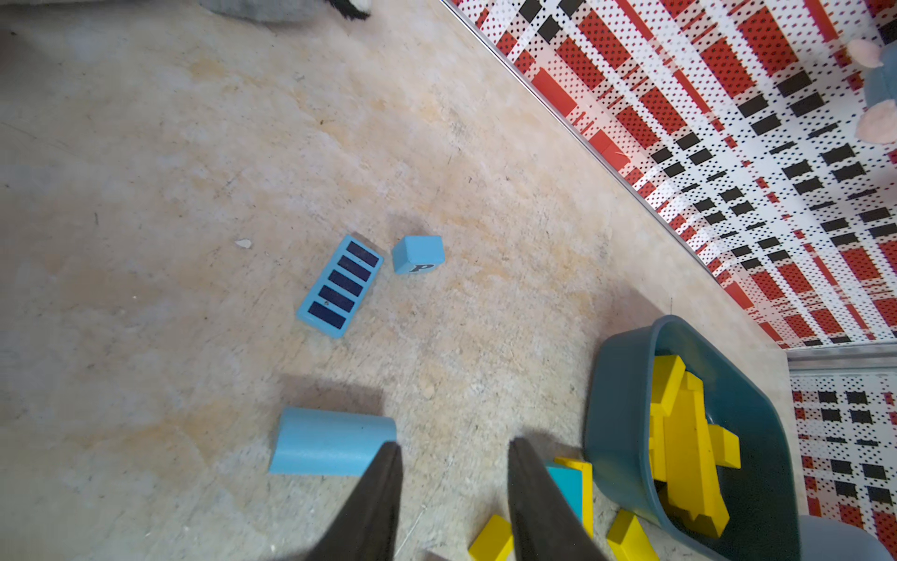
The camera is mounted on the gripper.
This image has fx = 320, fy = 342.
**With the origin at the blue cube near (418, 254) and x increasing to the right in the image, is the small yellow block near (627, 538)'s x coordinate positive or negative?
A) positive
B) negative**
A)

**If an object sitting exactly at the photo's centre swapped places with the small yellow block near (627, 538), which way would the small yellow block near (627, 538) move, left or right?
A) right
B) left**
B)

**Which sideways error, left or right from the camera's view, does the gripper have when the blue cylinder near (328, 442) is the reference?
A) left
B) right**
B)

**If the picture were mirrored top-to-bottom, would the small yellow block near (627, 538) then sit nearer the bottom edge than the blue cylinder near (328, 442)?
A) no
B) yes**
A)

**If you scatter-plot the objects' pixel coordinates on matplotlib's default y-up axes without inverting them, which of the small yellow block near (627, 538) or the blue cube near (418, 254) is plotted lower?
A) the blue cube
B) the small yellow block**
A)

